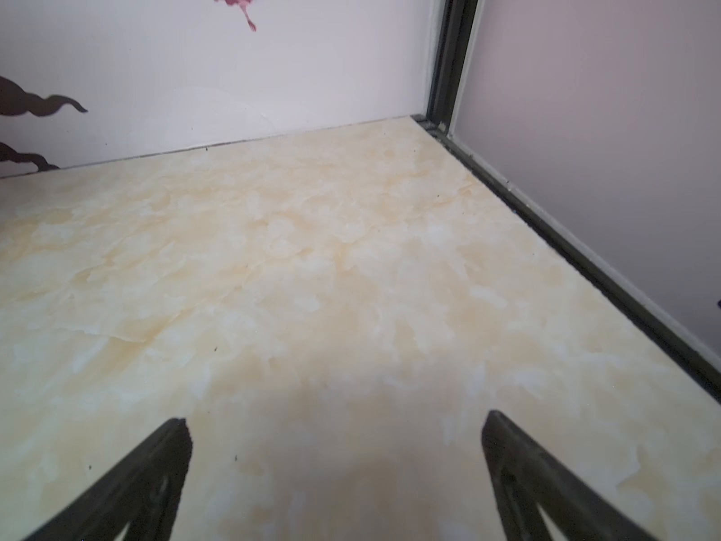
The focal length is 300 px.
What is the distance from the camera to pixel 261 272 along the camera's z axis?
0.243 m

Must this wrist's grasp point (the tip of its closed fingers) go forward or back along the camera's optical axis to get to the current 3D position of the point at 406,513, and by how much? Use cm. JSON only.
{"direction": "forward", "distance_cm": 5.1}

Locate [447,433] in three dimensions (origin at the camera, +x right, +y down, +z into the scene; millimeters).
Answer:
(46, 82, 172)

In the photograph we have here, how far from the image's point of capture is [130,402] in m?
0.170

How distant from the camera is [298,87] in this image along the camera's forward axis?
427 mm

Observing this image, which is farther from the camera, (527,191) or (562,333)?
(527,191)

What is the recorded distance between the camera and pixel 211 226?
0.917ft

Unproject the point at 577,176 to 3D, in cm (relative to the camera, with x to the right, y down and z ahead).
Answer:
(22.7, -9.3, 33.8)

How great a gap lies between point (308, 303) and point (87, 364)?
0.148 metres

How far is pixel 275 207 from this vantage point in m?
0.303

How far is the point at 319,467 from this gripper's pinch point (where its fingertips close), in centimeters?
7.7

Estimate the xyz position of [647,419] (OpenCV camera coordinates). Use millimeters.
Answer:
(156, 76, 184)

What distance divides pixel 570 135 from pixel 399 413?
0.328 metres

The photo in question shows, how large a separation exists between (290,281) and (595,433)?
205 millimetres

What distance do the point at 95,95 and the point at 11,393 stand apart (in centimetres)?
35.4

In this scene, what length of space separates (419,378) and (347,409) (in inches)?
1.89

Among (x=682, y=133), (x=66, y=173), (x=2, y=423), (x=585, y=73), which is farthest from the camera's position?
(x=66, y=173)

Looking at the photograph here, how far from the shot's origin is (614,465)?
16.8 cm

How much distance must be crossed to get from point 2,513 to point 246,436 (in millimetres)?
115

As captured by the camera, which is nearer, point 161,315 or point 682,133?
point 161,315

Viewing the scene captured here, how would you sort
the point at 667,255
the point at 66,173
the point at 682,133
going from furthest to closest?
1. the point at 66,173
2. the point at 667,255
3. the point at 682,133

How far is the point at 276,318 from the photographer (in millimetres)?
214

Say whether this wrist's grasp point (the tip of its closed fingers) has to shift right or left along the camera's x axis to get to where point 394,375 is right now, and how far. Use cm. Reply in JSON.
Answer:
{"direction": "right", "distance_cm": 2.8}

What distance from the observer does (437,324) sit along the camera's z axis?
217 mm

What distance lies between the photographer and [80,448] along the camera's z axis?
0.503 feet

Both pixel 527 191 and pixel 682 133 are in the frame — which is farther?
pixel 527 191

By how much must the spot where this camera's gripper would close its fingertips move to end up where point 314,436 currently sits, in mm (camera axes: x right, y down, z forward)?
(-18, 36, 69)
